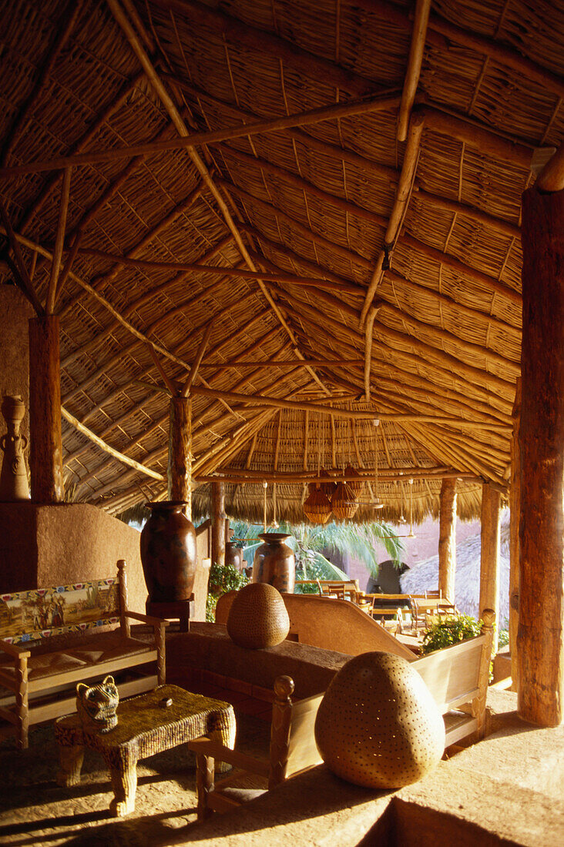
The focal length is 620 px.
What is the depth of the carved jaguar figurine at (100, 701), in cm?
256.6
